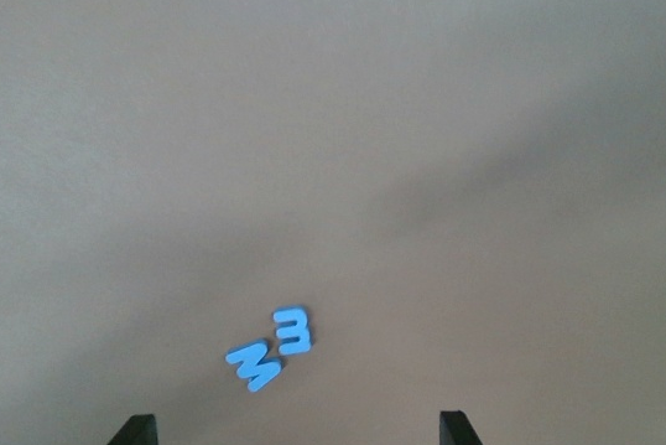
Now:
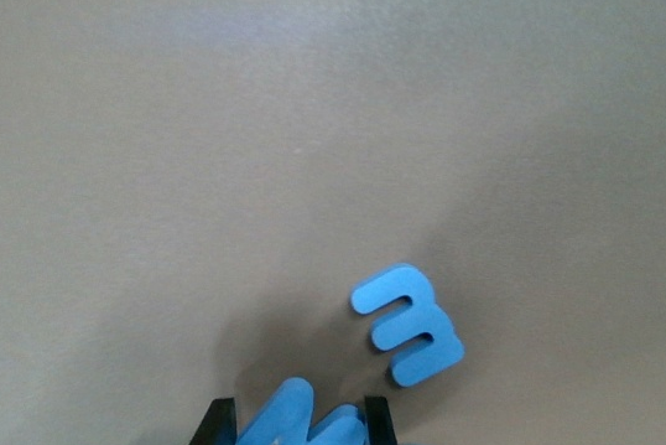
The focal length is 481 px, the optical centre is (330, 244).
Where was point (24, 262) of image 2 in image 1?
[133, 252]
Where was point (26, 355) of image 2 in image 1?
[118, 291]
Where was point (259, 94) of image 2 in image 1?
[263, 221]
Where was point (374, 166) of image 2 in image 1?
[300, 264]
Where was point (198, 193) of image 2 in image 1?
[223, 250]
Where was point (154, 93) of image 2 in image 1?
[219, 205]
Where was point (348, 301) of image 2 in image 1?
[270, 313]
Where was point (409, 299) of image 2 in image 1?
[295, 321]
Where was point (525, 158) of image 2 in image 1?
[361, 281]
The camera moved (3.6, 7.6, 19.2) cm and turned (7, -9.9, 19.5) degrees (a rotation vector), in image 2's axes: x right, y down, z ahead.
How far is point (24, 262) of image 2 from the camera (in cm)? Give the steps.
Match in image 1: (133, 252)
Lens distortion: small
With the camera's turn undone = (133, 252) rotated by (-7, 9.9, -19.5) degrees = (244, 358)
Parallax in x = 244 - 24 = 220 px
Pixels from centre = 244 - 330 = -86 px
Depth = (focal length * move right - pixels from centre * move ahead) / parallax = (481 * 3.6 - (-86) * 19.2) / 220 = (1731.6 - (-1651.2)) / 220 = 3382.8 / 220 = 15.4 cm
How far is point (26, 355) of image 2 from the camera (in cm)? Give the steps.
Match in image 1: (118, 291)
Lens distortion: small
With the camera's turn undone = (118, 291) rotated by (-7, 9.9, -19.5) degrees = (242, 399)
Parallax in x = 242 - 26 = 216 px
Pixels from centre = 242 - 330 = -88 px
Depth = (focal length * move right - pixels from centre * move ahead) / parallax = (481 * 3.6 - (-88) * 19.2) / 216 = (1731.6 - (-1689.6)) / 216 = 3421.2 / 216 = 15.8 cm
